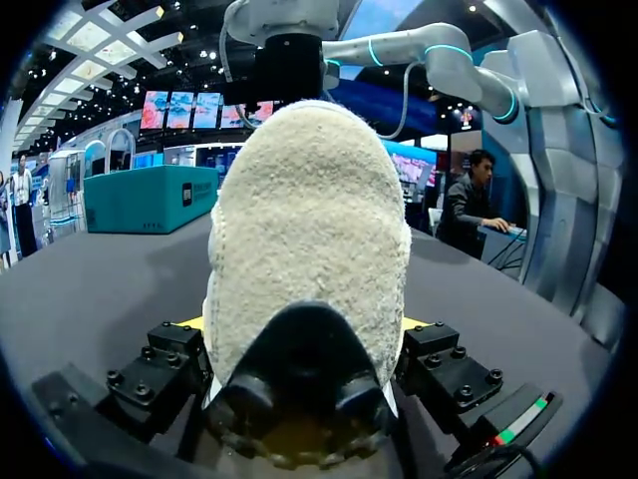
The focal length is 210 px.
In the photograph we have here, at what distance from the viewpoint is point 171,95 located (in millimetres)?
3603

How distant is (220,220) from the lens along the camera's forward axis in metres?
0.060

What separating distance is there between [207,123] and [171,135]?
1.037 meters

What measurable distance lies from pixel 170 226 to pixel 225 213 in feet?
1.317

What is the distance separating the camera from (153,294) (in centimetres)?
16.4

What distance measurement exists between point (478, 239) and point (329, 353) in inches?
56.20

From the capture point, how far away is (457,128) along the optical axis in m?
3.437

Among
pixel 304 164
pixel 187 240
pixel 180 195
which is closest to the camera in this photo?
pixel 304 164

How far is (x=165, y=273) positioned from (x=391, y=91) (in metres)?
3.317

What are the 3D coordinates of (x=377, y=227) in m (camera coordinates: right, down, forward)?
(0.019, -0.004, 0.060)

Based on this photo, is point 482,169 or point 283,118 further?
point 482,169

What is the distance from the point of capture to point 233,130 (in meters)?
4.466

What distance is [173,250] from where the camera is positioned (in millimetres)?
282

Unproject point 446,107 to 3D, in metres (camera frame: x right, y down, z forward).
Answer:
(3.054, -3.012, 3.404)

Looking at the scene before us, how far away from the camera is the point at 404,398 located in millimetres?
82

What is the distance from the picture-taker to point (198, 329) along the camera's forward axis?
0.072 m

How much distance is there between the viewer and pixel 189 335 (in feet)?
0.211

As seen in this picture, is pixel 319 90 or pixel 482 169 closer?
pixel 319 90

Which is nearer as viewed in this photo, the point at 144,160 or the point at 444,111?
the point at 444,111

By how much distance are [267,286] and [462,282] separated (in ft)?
0.925

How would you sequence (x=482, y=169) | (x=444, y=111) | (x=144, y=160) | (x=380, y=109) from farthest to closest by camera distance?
(x=144, y=160)
(x=444, y=111)
(x=380, y=109)
(x=482, y=169)

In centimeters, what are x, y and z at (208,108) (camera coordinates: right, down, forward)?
(-263.8, -331.7, 413.6)

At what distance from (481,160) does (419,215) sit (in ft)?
4.818
